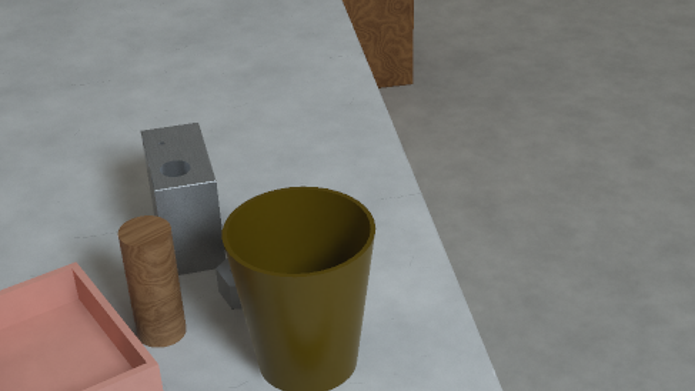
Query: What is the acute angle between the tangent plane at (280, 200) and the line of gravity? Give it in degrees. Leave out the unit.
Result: 8
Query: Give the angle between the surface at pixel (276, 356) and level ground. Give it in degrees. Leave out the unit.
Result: 82
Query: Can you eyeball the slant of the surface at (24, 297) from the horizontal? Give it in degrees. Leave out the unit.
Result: 90
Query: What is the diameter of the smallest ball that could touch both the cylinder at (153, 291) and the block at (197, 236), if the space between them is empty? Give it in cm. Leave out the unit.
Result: 4.2
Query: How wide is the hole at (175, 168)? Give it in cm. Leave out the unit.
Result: 2.1
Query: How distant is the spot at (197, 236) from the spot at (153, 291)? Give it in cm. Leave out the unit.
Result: 8.3
